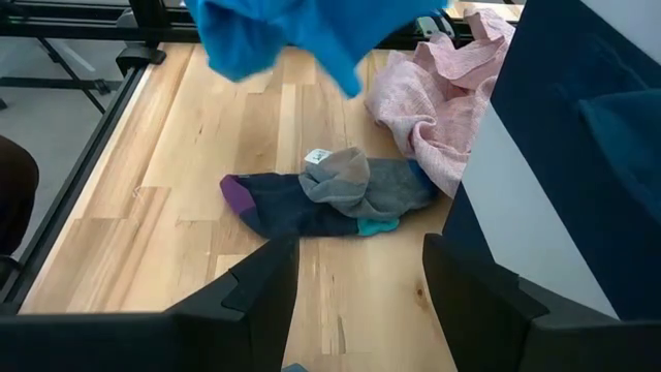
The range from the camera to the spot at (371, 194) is 30.6 centimeters.
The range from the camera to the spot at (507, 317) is 6.4 centimeters.
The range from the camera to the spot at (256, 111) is 40.6 centimeters.
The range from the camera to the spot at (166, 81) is 43.1 centimeters.
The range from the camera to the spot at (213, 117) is 39.4 centimeters.
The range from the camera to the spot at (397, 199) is 30.3 centimeters.
